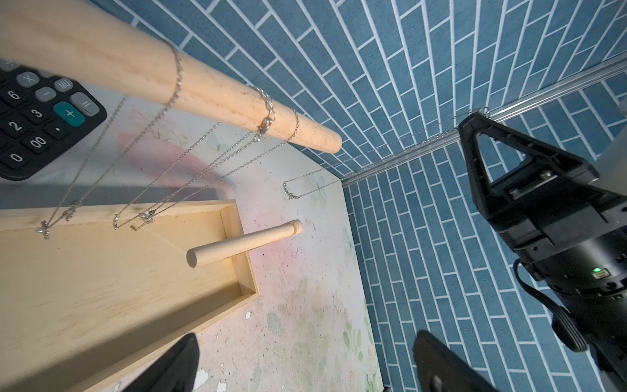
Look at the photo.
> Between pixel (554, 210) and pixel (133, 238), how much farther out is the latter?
11.1 cm.
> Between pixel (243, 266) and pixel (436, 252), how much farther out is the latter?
37.2 cm.
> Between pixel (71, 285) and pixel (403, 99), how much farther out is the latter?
36.0 cm.
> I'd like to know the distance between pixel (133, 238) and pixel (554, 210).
38.7 cm.
